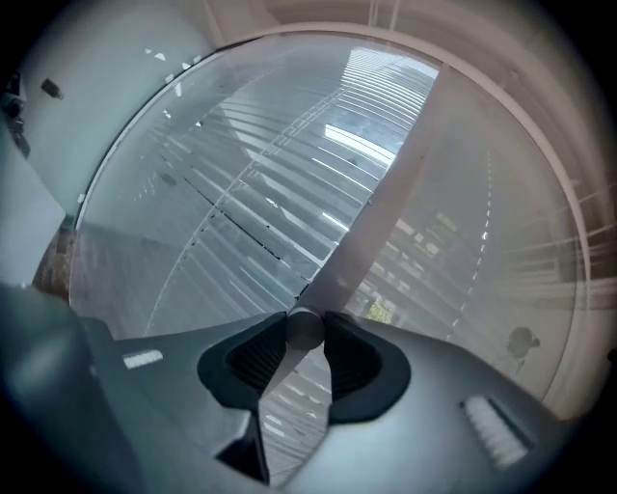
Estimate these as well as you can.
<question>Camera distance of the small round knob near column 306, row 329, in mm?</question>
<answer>Maybe 109 mm.</answer>
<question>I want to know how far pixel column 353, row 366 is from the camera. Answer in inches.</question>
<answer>Pixel column 353, row 366 sits about 2.8 in away.</answer>
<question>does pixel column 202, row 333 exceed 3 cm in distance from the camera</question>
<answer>Yes</answer>
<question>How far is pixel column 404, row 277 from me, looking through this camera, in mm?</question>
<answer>About 142 mm from the camera.</answer>
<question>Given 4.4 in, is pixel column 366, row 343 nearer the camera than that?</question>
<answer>Yes</answer>
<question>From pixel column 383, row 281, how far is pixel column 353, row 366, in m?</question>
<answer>About 0.097 m.</answer>
